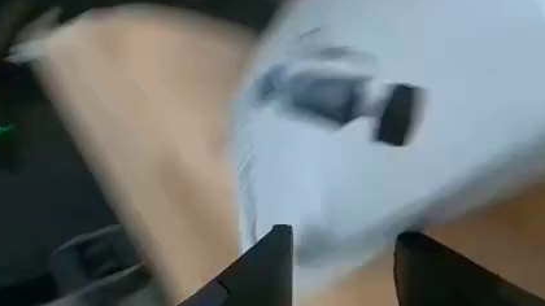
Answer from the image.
**Question:** Estimate the camera's range to the spot at <200, 245>. Report lengths in centimetres.
**Answer:** 26.4 cm.

**Question:** Where along the depth axis is the spot at <79, 86>, counting from the camera, in centimetres?
**Answer:** 42.2 cm.

**Question:** Which one is farther, camera-wise: the spot at <388, 227> or the spot at <452, 275>?
**Answer:** The spot at <388, 227>.

**Question:** What's the distance between the spot at <388, 227> and the spot at <278, 236>, in centimetres?
**Answer:** 2.9 cm.

